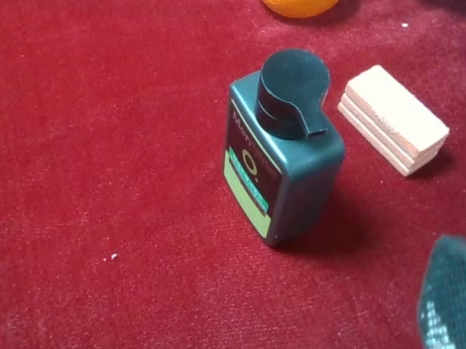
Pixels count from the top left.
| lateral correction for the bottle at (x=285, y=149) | right |
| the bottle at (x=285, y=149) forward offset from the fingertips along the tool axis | 16.9 centimetres |
